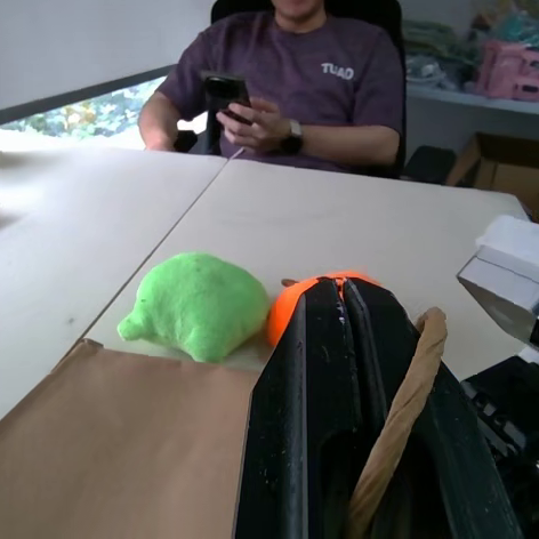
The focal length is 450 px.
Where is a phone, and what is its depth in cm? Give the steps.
Position in the image: (224, 88)
Opposite edges: (206, 99), (248, 97)
Size in pixels = √((248 - 206)² + (99 - 97)²) = 42 px
Actual size ≈ 8.1 cm
Depth = focal length × actual size / size in pixels = 450 × 8.1 / 42 = 86.8 cm
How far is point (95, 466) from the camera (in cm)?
21.8
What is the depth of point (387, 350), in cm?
6.7
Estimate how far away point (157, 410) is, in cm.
24.7
